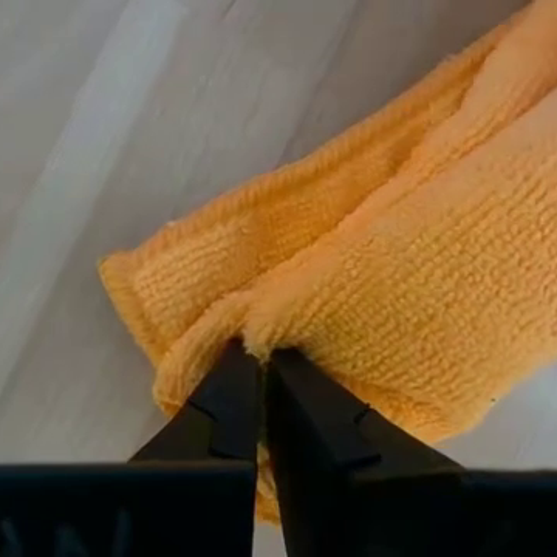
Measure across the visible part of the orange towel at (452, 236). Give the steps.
True size ≈ 5.8 cm
Edges: (378, 111), (532, 370)
Apparent size = √((532 - 378)² + (370 - 111)²) = 301 px
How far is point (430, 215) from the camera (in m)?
0.09
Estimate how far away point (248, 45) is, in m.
0.10
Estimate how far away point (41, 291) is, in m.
0.10
